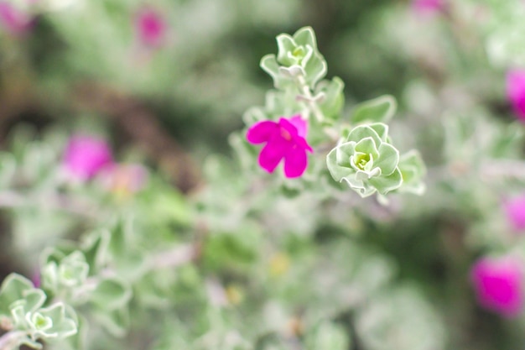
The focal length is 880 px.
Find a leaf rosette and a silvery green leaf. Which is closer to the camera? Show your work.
Leaf rosette: at (366, 160), depth ≈ 28.6 cm
Silvery green leaf: at (375, 110), depth ≈ 32.3 cm
Depths: 28.6 < 32.3
Closer: leaf rosette
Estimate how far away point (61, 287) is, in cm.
31.6
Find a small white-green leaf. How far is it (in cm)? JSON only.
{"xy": [387, 182], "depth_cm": 28.1}
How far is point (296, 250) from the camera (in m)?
0.43
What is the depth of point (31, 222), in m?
0.40
